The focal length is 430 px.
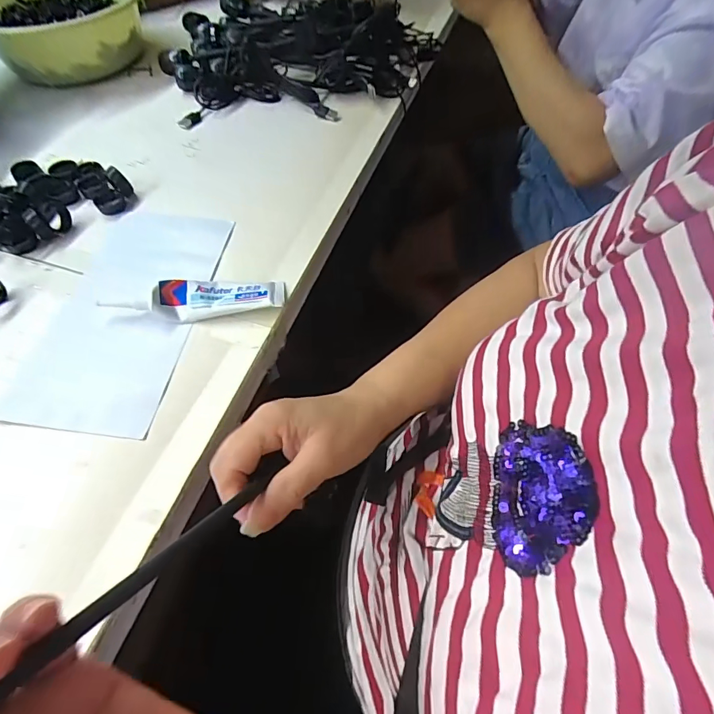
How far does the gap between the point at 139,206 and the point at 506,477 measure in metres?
0.43

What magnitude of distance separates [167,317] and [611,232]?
324 millimetres

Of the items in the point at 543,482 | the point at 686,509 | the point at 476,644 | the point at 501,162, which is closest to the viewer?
the point at 686,509

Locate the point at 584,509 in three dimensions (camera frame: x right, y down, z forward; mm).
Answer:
(94, 63, 179)

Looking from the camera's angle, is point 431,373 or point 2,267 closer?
point 431,373

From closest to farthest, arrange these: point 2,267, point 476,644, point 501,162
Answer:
point 476,644 → point 2,267 → point 501,162

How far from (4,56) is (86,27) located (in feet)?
0.40

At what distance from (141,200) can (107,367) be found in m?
0.20

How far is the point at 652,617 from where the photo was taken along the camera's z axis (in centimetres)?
13.8

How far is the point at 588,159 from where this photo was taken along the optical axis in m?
0.50

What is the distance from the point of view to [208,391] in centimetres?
33.3

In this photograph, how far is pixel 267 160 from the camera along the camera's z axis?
0.50 metres

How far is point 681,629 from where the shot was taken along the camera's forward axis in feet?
0.43

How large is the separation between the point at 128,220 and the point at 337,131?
26.2 centimetres

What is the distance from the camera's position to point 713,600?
0.419 feet

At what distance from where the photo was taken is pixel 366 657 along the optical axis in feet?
1.07

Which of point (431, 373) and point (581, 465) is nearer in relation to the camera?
point (581, 465)

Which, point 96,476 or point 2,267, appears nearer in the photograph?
point 96,476

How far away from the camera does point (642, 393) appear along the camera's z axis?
0.574 ft

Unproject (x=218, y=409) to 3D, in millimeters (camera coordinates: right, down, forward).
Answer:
(-104, 39, 324)

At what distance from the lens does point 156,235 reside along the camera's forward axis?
0.42 meters

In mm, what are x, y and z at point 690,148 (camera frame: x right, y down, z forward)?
(160, -99, 206)

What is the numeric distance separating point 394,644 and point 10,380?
0.35m
